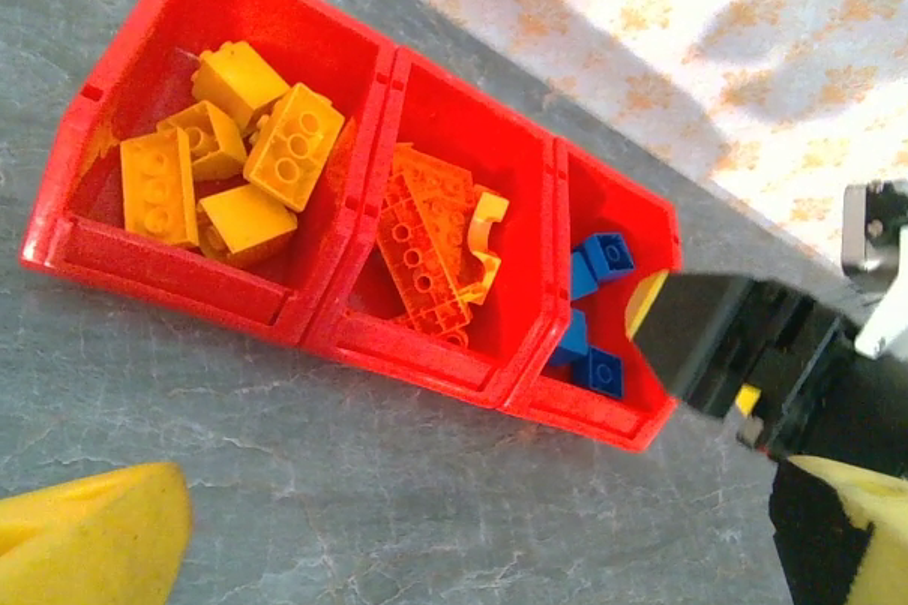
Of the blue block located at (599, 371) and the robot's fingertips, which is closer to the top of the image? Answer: the blue block located at (599, 371)
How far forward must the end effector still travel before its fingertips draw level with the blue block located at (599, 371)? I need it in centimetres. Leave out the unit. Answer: 27.1
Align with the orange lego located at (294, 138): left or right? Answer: left
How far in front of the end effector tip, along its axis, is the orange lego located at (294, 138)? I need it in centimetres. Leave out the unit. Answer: 24.0
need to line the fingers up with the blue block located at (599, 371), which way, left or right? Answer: right
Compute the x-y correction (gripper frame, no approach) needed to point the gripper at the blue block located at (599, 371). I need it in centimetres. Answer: right: 8.5, down: 16.9
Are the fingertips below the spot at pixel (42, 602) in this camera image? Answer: no
